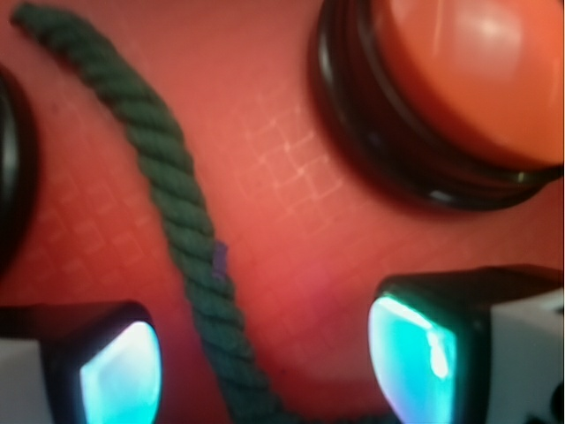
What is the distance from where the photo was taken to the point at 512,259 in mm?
96

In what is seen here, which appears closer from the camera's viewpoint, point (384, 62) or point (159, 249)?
point (384, 62)

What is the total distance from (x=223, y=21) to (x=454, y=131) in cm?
7.9

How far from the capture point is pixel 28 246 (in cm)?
8.2

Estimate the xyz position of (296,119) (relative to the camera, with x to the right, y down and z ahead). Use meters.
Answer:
(0.009, -0.031, 0.092)

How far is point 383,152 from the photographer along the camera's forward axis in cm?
7.7

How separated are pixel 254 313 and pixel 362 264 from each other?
0.119 ft

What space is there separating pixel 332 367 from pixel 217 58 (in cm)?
10.3

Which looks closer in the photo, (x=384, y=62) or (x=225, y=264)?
(x=384, y=62)

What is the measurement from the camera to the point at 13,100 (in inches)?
2.96

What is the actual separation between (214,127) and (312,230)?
4.4cm

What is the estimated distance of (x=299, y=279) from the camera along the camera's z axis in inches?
3.46

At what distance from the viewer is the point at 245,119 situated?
9.1cm

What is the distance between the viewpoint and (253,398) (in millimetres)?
81

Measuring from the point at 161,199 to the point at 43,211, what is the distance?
3.7cm

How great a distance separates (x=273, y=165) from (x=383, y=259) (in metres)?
0.045

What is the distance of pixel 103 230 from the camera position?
84 millimetres

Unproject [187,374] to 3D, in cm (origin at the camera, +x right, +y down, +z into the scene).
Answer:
(-2.4, 4.6, 8.3)

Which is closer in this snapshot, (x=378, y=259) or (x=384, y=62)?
(x=384, y=62)

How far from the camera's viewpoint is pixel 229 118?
0.297 feet

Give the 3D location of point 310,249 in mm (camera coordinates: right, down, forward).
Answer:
(13, 10, 89)
